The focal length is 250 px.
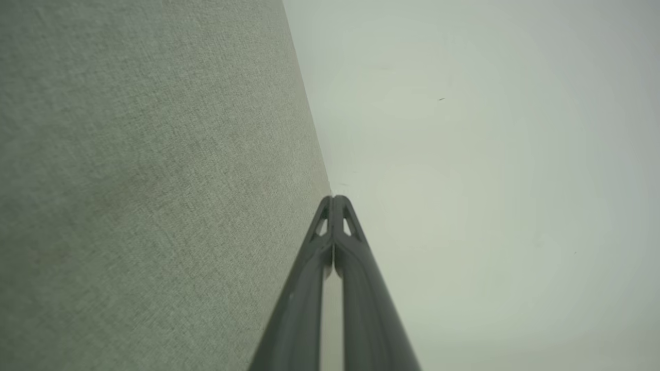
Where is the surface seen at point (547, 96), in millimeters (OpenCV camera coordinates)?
(411, -191, 451)

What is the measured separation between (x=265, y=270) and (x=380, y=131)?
0.449 meters

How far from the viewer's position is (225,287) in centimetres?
19.9

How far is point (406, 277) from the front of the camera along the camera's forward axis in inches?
31.16

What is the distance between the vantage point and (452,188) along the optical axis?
0.632 meters

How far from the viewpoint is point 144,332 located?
13.7cm

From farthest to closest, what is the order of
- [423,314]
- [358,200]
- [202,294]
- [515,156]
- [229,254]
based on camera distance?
[423,314]
[358,200]
[515,156]
[229,254]
[202,294]

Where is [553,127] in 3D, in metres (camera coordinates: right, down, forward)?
(0.444, -0.139, 0.477)

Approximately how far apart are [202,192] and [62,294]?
10.0 centimetres

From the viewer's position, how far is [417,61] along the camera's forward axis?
51.2 cm

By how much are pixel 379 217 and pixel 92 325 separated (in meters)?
0.638

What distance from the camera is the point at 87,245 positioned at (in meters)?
0.116

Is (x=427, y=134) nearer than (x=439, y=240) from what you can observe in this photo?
Yes

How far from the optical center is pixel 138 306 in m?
0.135

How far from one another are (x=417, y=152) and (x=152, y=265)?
1.890 feet

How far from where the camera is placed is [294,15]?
490mm

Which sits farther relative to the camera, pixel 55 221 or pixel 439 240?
pixel 439 240

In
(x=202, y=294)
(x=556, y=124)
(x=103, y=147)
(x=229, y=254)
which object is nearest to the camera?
(x=103, y=147)

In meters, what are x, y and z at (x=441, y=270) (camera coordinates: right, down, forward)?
(0.332, 0.221, 0.737)

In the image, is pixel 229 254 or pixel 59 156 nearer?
pixel 59 156

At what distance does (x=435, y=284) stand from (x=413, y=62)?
24.40 inches

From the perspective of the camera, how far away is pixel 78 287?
111 mm

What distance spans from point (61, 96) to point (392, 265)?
2.574ft
